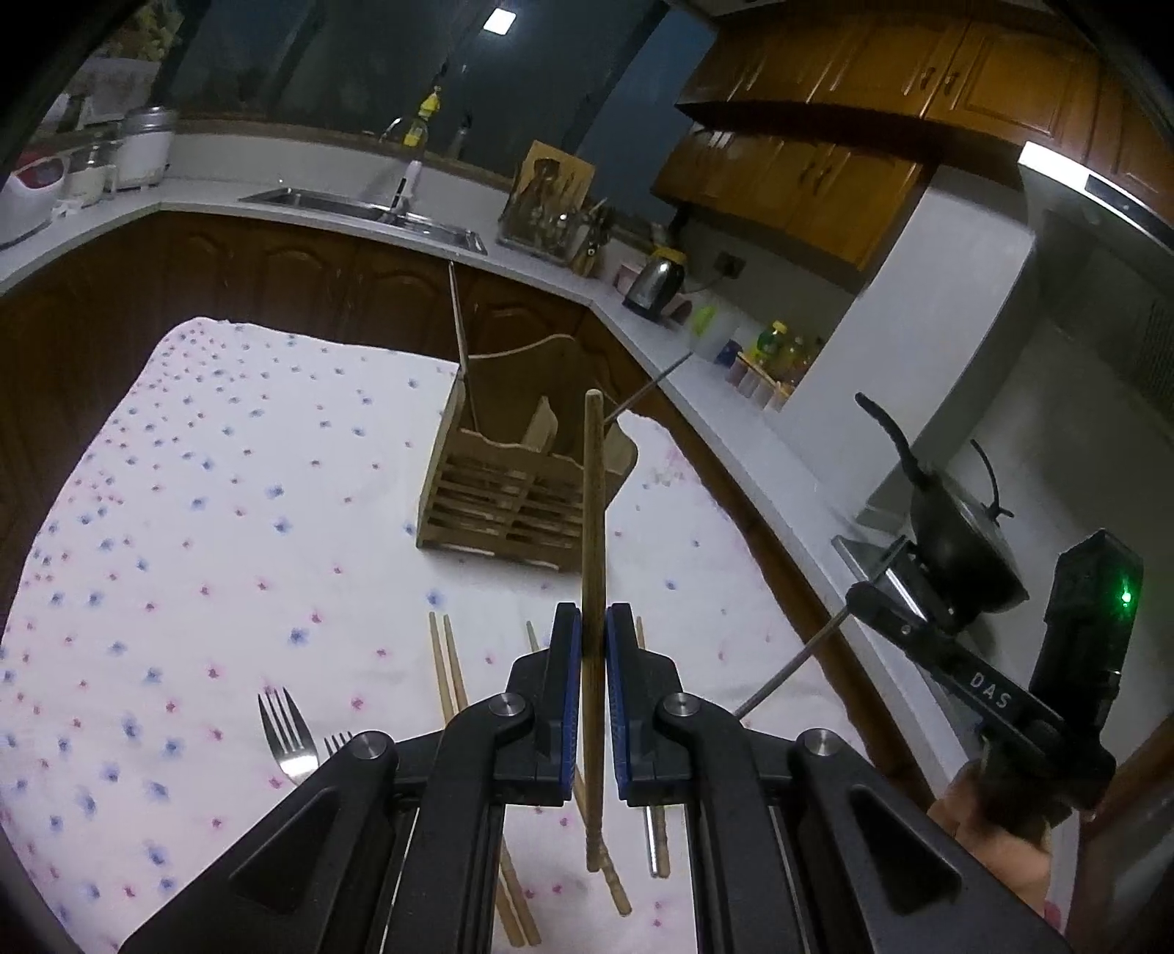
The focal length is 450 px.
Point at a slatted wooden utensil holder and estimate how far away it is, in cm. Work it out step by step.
Position in the image: (525, 485)
Edges: (498, 555), (517, 349)
Apparent span = sqrt((517 - 498)**2 + (555 - 349)**2) = 207 px
Actual span ~ 17.6 cm
Distance = focal length * actual span / apparent span = 450 * 17.6 / 207 = 38.3 cm
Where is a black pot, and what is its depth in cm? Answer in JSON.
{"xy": [953, 541], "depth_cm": 55.7}
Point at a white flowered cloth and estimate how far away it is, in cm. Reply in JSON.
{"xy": [220, 514], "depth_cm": 26.9}
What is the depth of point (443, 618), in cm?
32.0
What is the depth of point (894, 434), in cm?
61.6
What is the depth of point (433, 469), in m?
0.33
